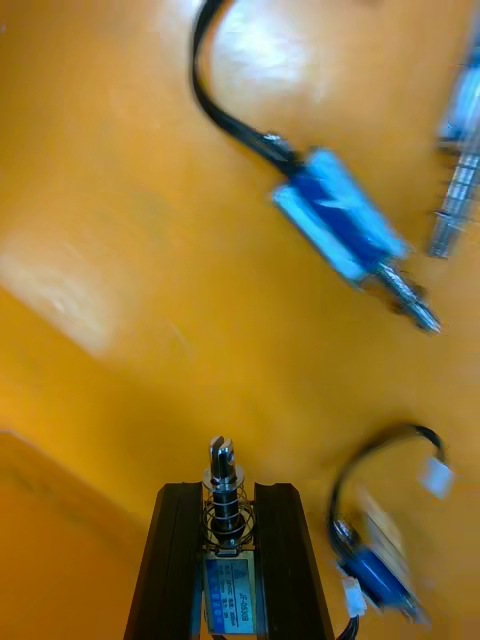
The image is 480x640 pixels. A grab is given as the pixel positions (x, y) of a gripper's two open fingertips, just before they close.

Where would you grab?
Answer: [[310, 567], [411, 530]]

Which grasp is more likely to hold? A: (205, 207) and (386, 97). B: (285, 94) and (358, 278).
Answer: A

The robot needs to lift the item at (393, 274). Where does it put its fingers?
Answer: [[268, 256], [394, 153]]

